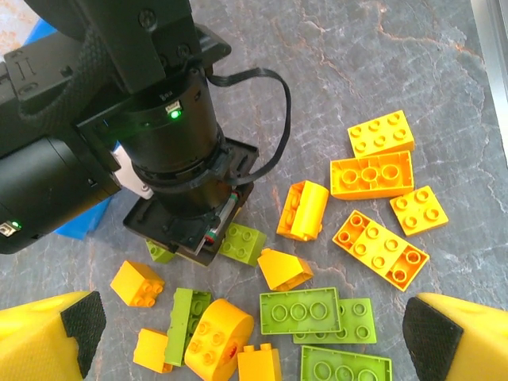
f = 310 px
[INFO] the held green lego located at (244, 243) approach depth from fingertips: 17 centimeters
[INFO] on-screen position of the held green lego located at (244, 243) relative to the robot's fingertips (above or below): above
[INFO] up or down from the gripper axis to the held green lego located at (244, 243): down
